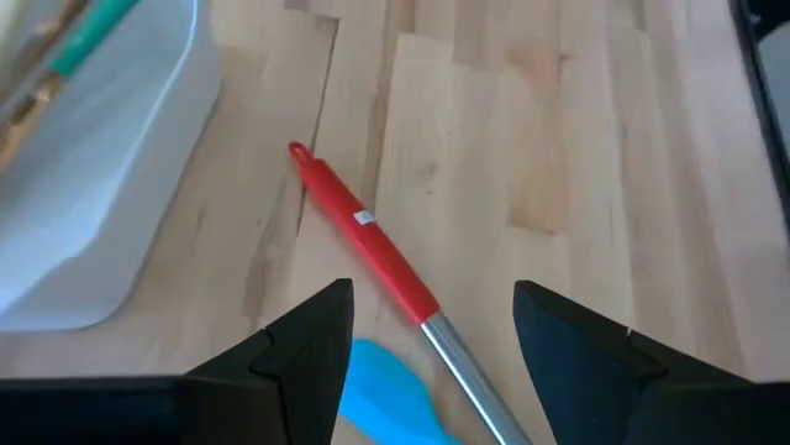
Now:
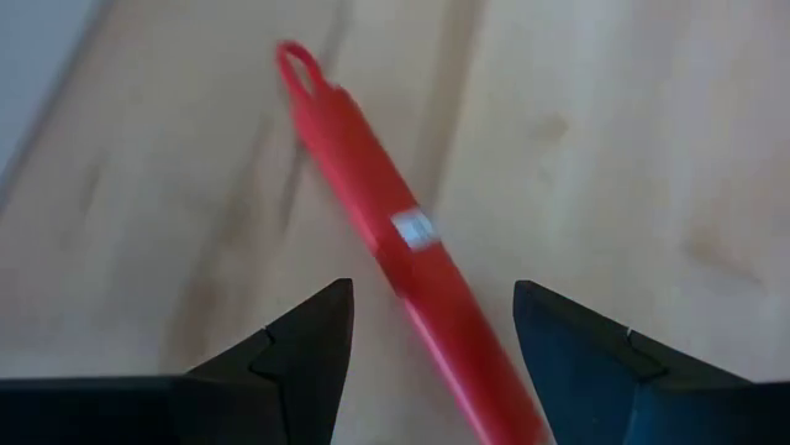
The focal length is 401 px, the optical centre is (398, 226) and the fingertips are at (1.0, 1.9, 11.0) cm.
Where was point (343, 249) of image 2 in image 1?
[332, 241]
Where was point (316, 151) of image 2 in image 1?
[312, 190]
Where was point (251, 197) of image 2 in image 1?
[279, 218]
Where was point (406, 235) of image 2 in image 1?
[361, 221]
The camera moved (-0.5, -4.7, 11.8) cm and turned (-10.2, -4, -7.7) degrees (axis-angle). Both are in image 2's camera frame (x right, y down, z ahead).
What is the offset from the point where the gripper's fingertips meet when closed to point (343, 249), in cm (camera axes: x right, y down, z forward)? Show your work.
In image 1: (332, 241)
Lens distortion: small
Without the rotation = (332, 241) rotated by (10.2, 4, 7.7) degrees = (363, 162)
Parallax in y = 162 - 249 = -87 px
Pixels from centre = 162 - 226 = -64 px
Depth = (focal length * move down - pixels from centre * move ahead) / parallax = (401 * (-4.7) - (-64) * 11.8) / (-87) = (-1884.7 - (-755.2)) / (-87) = -1129.5 / (-87) = 13.0 cm
Right of the camera = (x - centre x) * depth / focal length = (343 - 398) * 13.0 / 401 = -1.8 cm
Down from the camera = (y - centre y) * depth / focal length = (249 - 226) * 13.0 / 401 = 0.7 cm
Offset = (right, down, depth) - fingertips = (-1.8, 0.7, 13.0) - (1.0, 1.9, 11.0) = (-2.8, -1.2, 2.0) cm
Between the fingers? no
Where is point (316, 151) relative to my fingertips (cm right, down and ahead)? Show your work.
In image 1: (312, 190)
Lens distortion: small
Without the rotation = (312, 190) rotated by (10.2, 4, 7.7) degrees = (349, 107)
Parallax in y = 107 - 151 = -44 px
Pixels from centre = 107 - 226 = -119 px
Depth = (focal length * move down - pixels from centre * move ahead) / parallax = (401 * (-4.7) - (-119) * 11.8) / (-44) = (-1884.7 - (-1404.2)) / (-44) = -480.5 / (-44) = 10.9 cm
Right of the camera = (x - centre x) * depth / focal length = (316 - 398) * 10.9 / 401 = -2.2 cm
Down from the camera = (y - centre y) * depth / focal length = (151 - 226) * 10.9 / 401 = -2.0 cm
Offset = (right, down, depth) - fingertips = (-2.2, -2.0, 10.9) - (1.0, 1.9, 11.0) = (-3.2, -3.9, -0.1) cm
Between the fingers? no
